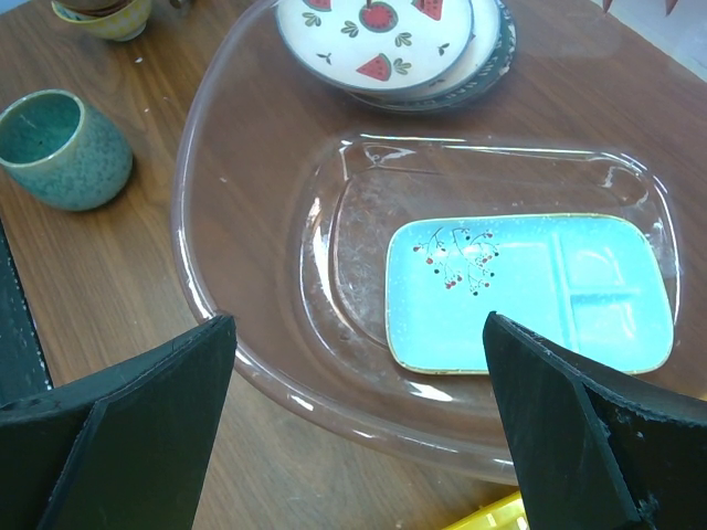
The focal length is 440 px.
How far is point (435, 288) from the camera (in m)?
0.375
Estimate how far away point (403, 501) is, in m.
0.325
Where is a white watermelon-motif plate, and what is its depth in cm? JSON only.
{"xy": [393, 44], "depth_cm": 45.4}
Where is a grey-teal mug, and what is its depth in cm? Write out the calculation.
Location: (62, 149)
Edges: (24, 188), (100, 113)
Apparent size = √((100 - 24)² + (188 - 113)²) = 107 px
True size ≈ 10.0 cm
Depth = focal length × true size / apparent size = 440 × 10.0 / 107 = 41.1 cm
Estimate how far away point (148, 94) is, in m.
0.517
